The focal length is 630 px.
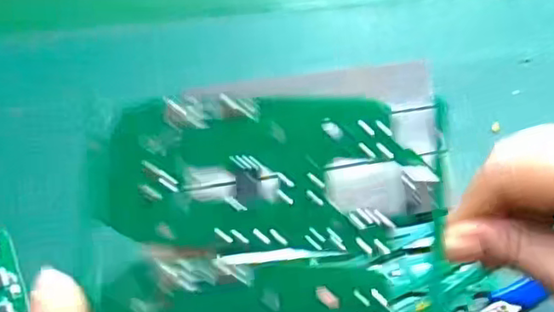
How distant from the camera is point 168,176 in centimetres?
19.9

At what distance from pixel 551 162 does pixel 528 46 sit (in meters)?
0.224

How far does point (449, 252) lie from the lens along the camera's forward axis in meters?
0.216

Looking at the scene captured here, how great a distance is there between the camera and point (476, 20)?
0.410 meters

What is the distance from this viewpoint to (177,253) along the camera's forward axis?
19.6cm

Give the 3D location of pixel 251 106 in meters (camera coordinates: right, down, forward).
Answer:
(-0.006, -0.015, 0.194)

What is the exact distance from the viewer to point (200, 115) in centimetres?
19.7

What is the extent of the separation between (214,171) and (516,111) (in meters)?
0.247

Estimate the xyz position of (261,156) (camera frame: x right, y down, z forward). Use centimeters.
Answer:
(-0.3, 0.0, 19.2)

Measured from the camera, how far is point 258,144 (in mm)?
193

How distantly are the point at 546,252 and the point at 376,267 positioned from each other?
6.3 cm

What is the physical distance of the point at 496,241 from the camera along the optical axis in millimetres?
208

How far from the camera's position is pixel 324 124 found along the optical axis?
186mm

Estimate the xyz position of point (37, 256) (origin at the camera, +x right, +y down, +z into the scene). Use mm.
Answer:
(-117, 50, 352)

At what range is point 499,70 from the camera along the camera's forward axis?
38.9cm

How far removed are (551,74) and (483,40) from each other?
0.053 metres
